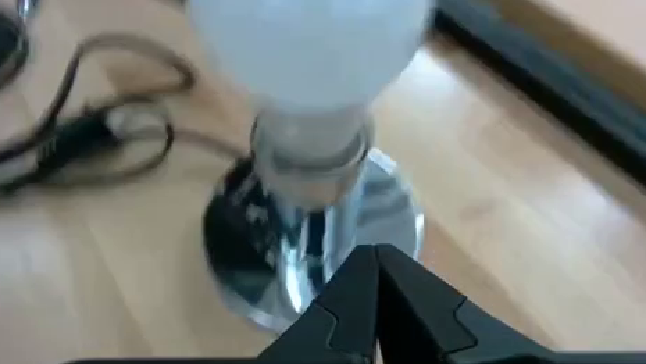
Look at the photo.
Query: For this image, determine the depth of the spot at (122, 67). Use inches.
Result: 11.4 in
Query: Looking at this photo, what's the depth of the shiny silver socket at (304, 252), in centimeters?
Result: 19.1 cm
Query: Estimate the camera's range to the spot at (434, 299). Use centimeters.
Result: 7.5 cm
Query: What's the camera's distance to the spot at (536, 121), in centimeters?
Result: 26.1 cm
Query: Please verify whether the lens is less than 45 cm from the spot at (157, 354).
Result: yep
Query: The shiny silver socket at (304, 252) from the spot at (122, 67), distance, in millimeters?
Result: 183 mm
